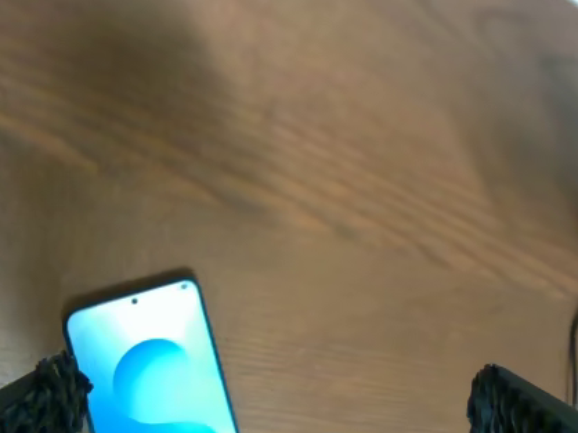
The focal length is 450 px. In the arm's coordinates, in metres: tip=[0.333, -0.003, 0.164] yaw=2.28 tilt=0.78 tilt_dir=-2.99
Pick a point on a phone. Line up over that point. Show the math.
Phone: at (140, 341)
Spot straight below the gripper: (131, 343)
Gap right in the image ≈ 0.004 m
Gap up in the image ≈ 0.002 m
Image right, in the arm's axes = (cos(yaw), sin(yaw)) = (cos(2.28), sin(2.28)) = (-0.651, 0.759)
Image up, in the arm's axes = (-sin(yaw), cos(yaw)) = (-0.759, -0.651)
Move = gap right × image right + gap up × image up = 0.004 × (-0.651, 0.759) + 0.002 × (-0.759, -0.651) = (-0.004, 0.002) m
Goal = tip + move = (0.333, -0.003) + (-0.004, 0.002) = (0.329, -0.001) m
Length of the move = √((-0.004)² + 0.002²) = 0.004 m
Already lined up (within 0.02 m)? 0.004 < 0.02, so yes
